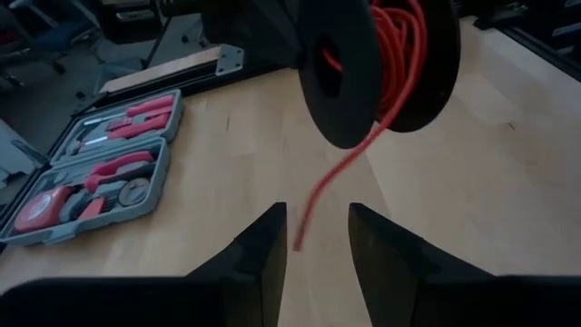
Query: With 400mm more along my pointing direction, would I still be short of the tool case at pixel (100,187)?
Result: No.
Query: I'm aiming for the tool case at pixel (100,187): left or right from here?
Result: left
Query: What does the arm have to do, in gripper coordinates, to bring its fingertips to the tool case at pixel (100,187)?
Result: Left by 263mm; down by 102mm; forward by 252mm.
